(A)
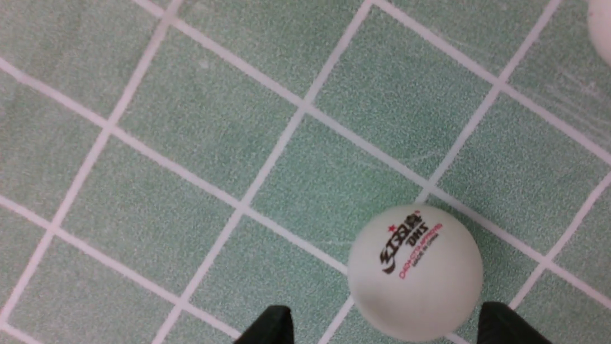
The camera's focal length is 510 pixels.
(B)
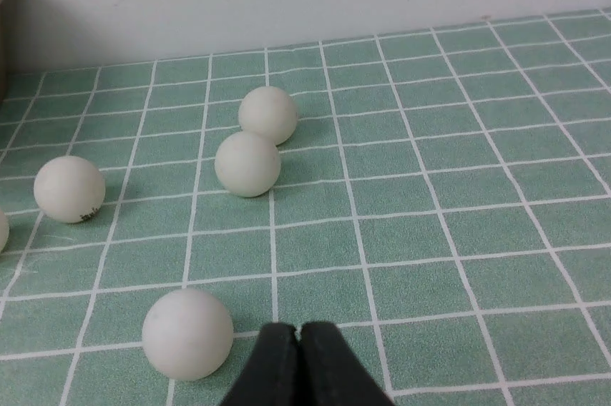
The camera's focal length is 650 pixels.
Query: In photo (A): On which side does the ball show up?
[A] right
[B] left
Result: A
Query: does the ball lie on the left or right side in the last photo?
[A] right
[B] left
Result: B
